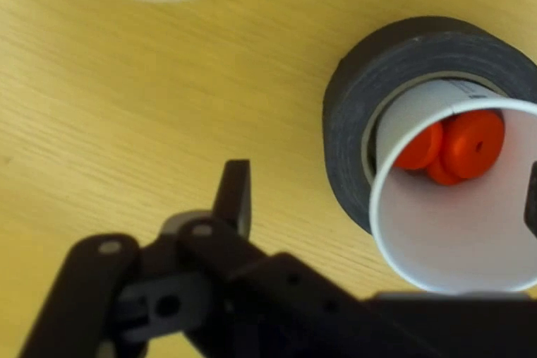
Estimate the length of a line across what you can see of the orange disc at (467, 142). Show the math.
Real span: about 3.0 cm
Opposite edges: (444, 140), (501, 147)
Span in pixels = sqrt((501 - 444)^2 + (147 - 140)^2) = 57 px
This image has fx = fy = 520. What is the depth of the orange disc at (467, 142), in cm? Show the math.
Depth = focal length * real span / span in pixels = 520 * 3.0 / 57 = 27.4 cm
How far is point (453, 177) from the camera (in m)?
0.278
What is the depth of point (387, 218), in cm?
22.8
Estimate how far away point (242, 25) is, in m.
0.294
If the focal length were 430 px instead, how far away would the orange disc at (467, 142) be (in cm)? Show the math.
Depth = focal length * real span / span in pixels = 430 * 3.0 / 57 = 22.6 cm
